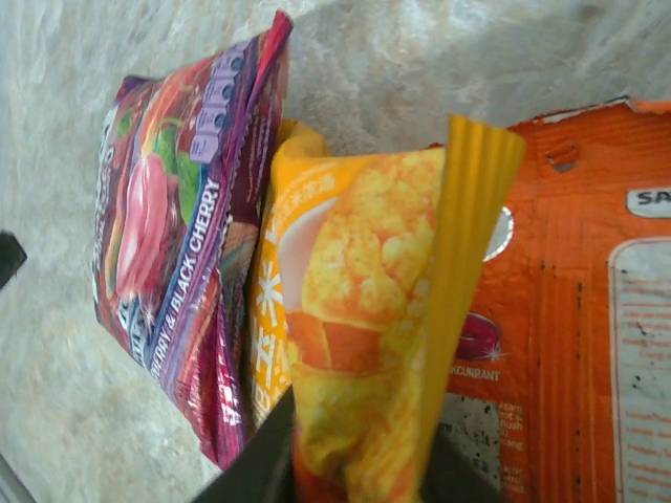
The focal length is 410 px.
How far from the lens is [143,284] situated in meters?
0.134

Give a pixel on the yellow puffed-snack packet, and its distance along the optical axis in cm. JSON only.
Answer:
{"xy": [351, 315], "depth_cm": 6.4}

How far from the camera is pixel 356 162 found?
0.242 ft

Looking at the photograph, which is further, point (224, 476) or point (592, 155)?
point (592, 155)

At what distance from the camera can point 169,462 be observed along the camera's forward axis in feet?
0.727

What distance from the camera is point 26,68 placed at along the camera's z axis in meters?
0.347

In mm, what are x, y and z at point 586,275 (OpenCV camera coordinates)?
(48, 4, 79)

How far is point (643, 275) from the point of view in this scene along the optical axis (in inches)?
2.86

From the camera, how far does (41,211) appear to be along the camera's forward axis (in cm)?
33.5

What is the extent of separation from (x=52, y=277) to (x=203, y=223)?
0.925 ft

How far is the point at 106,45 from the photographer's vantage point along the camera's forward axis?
254 millimetres

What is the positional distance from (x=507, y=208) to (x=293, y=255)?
0.169ft

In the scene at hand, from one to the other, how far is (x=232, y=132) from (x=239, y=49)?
2.6cm

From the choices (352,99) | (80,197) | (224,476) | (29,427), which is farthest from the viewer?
(29,427)

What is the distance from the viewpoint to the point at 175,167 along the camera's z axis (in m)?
0.126

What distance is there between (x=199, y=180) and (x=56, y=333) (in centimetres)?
28.7

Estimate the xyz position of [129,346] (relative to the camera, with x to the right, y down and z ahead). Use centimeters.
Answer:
(-7.5, 3.4, 14.5)

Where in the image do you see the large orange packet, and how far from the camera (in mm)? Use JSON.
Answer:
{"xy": [566, 263], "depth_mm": 81}

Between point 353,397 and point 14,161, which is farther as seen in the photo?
point 14,161
